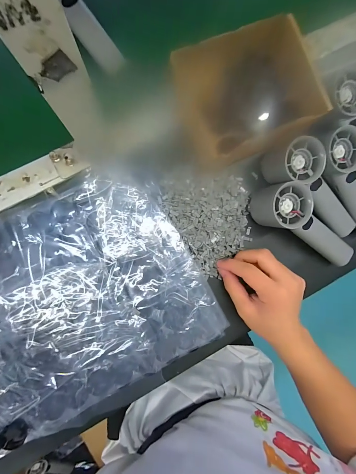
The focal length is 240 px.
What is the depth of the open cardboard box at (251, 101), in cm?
31.2
